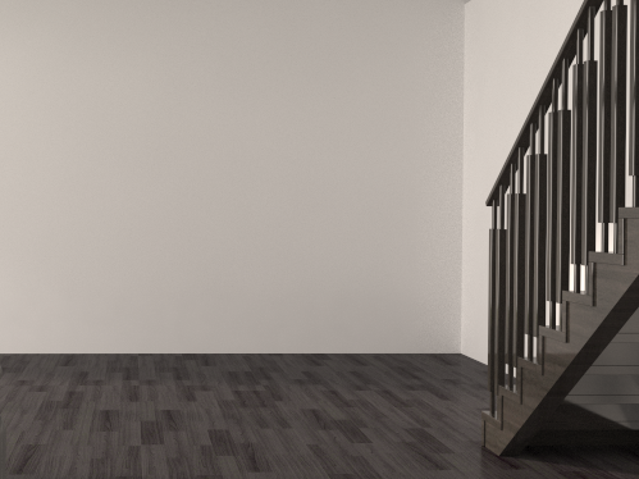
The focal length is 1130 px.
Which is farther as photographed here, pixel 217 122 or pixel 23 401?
pixel 217 122

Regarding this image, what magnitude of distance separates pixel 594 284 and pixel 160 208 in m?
5.42

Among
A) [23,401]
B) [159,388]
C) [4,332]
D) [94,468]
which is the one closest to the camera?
[94,468]

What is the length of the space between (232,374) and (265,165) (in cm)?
204

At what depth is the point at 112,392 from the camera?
292 inches

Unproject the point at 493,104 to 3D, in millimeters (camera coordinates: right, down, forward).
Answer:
(1365, -1066, 9030)

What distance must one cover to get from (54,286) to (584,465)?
16.8ft

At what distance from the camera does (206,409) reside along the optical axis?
6882 millimetres

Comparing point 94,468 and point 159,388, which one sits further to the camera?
point 159,388

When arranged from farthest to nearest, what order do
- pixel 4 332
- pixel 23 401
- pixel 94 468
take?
pixel 4 332 > pixel 23 401 > pixel 94 468

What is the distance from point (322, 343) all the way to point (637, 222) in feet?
18.6

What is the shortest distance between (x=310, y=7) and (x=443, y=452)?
491 cm

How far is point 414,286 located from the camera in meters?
9.80

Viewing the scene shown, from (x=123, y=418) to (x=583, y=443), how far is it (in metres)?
2.54

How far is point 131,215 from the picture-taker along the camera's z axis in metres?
9.40

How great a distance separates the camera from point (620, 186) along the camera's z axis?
4.42m

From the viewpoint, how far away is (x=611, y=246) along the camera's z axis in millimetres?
6850

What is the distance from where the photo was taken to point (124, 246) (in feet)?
30.8

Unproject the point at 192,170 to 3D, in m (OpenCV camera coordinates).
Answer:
(-1.07, -0.58, 9.47)

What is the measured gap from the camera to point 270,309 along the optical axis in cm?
961

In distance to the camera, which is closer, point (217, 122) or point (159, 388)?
point (159, 388)

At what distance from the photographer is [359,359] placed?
936 centimetres

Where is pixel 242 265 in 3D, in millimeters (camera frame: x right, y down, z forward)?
(-650, 221, 9561)
